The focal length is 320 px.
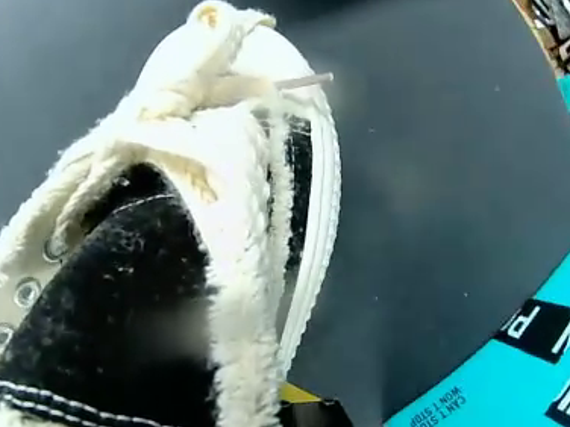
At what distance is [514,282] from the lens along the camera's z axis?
22.5cm

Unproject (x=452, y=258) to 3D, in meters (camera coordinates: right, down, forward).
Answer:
(0.129, 0.030, 0.220)

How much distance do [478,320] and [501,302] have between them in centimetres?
2.9

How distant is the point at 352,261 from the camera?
0.704 feet

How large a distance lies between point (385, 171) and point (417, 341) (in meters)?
0.13

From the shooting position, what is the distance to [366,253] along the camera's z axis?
21.5 centimetres

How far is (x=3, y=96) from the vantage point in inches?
7.48

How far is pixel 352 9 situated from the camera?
0.690ft

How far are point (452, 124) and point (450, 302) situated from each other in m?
0.14

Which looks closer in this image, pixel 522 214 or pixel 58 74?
pixel 58 74

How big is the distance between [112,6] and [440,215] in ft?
1.01

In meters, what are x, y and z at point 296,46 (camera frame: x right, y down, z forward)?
(0.011, -0.121, 0.209)

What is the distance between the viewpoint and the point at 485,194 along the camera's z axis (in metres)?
0.22

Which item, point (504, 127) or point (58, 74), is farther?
point (504, 127)

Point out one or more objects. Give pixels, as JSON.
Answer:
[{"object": "shoe", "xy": [169, 276]}]

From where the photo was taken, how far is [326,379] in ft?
0.70

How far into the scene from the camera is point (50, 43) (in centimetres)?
19.3
